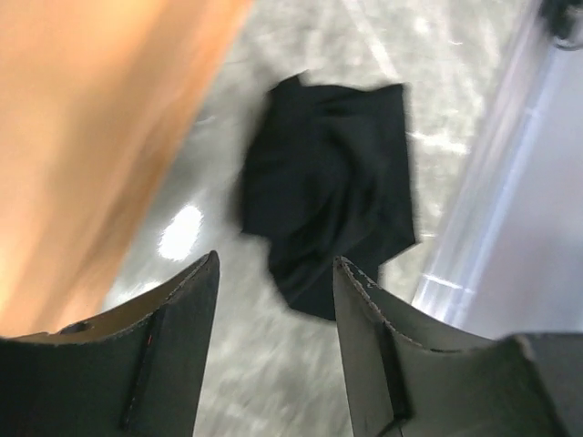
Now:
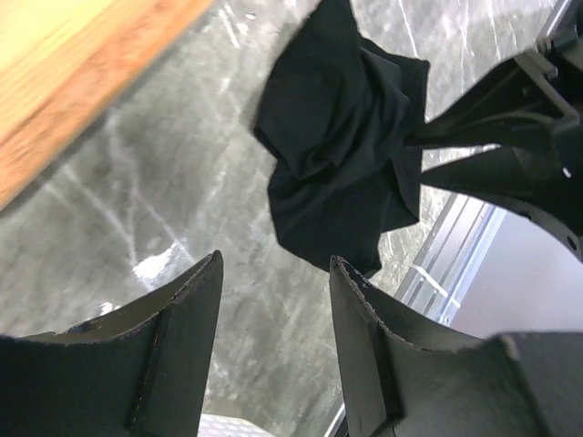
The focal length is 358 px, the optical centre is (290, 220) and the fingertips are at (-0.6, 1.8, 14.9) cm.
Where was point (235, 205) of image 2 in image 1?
[236, 297]
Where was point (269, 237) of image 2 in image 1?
[278, 307]
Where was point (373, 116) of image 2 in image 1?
[354, 193]
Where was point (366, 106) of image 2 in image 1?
[345, 180]
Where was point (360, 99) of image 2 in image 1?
[336, 185]
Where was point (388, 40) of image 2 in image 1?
[359, 74]
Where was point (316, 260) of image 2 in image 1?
[327, 314]
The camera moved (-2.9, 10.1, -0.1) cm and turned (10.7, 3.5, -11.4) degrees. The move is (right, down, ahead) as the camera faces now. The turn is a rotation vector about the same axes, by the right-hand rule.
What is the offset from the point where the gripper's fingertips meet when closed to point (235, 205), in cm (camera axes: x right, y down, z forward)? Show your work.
Same point in image 1: (236, 297)
Lens distortion: small
Corrected for the turn = (236, 297) rotated by (-10.7, -3.5, 11.4) degrees = (187, 356)
Disparity in y = 356 − 205 = 151 px
Pixels from centre = 356 − 220 = 136 px
Depth = (focal length × move down − pixels from centre × move ahead) ÷ disparity = (358 × 10.1 − 136 × (-0.1)) ÷ 151 = (3615.8 − (-13.6)) ÷ 151 = 3629.4 ÷ 151 = 24.0 cm
Right of the camera = (x − centre x) × depth ÷ focal length = (235 − 290) × 24.0 ÷ 358 = -3.7 cm
Down from the camera = (y − centre y) × depth ÷ focal length = (205 − 220) × 24.0 ÷ 358 = -1.0 cm
From the fingertips = (right, down, depth) − fingertips = (-3.7, -1.0, 24.0) − (-0.6, 1.8, 14.9) = (-3.1, -2.8, 9.1) cm
Would closing now pinch that exact spot? no
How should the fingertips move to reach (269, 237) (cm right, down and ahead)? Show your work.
Same point in image 1: (278, 307)
Lens distortion: small
Corrected for the turn = (278, 307) rotated by (-10.7, -3.5, 11.4) degrees = (229, 376)
Disparity in y = 376 − 237 = 139 px
Pixels from centre = 376 − 220 = 156 px
Depth = (focal length × move down − pixels from centre × move ahead) ÷ disparity = (358 × 10.1 − 156 × (-0.1)) ÷ 139 = (3615.8 − (-15.6)) ÷ 139 = 3631.4 ÷ 139 = 26.1 cm
Right of the camera = (x − centre x) × depth ÷ focal length = (269 − 290) × 26.1 ÷ 358 = -1.5 cm
Down from the camera = (y − centre y) × depth ÷ focal length = (237 − 220) × 26.1 ÷ 358 = 1.2 cm
From the fingertips = (right, down, depth) − fingertips = (-1.5, 1.2, 26.1) − (-0.6, 1.8, 14.9) = (-0.9, -0.6, 11.2) cm
Would closing now pinch that exact spot? no
